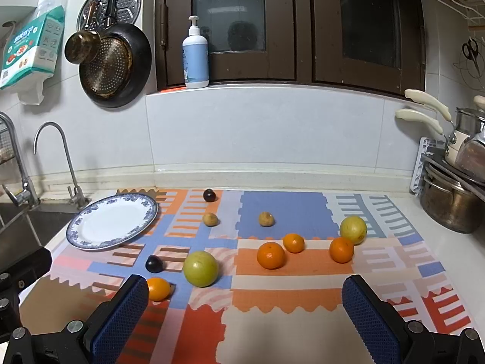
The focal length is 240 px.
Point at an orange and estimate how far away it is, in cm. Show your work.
Pixel: (270, 254)
Endpoints: (256, 255), (285, 255)
Apparent size = 285 - 256 = 29 px
Physical size ≈ 4.0 cm
Depth = focal length × physical size / apparent size = 240 × 4.0 / 29 = 33.1 cm
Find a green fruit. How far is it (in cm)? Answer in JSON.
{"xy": [200, 268], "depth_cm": 29.1}
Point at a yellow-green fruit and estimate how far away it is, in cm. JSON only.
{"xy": [352, 228], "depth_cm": 35.6}
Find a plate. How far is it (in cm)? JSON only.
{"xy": [113, 220], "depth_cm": 45.2}
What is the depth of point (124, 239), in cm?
37.9
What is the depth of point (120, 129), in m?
0.532
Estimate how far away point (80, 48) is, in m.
0.341
